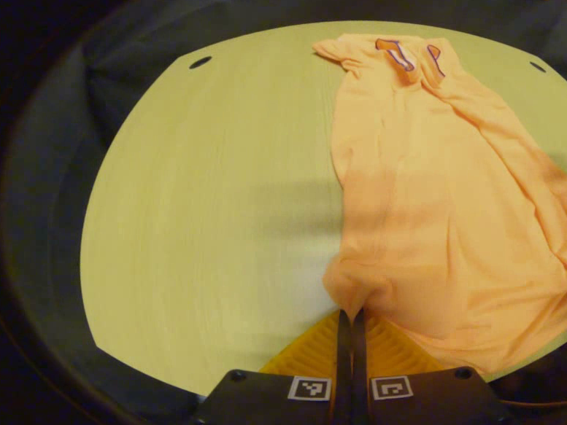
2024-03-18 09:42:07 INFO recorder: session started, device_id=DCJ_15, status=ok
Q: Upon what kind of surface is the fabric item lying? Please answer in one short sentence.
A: The fabric item is lying on a pale, smooth tabletop.
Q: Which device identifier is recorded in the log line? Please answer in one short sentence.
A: The recorded device identifier is DCJ_15.
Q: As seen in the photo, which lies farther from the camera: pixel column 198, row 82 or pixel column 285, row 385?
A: Pixel column 198, row 82 is further away.
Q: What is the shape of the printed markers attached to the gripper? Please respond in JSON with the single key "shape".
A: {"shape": "square"}
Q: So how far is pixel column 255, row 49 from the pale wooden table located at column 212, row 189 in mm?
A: Roughly 403mm.
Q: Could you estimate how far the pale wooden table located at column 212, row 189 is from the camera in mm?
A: Depth: 256mm.
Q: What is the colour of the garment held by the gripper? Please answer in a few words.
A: Light orange
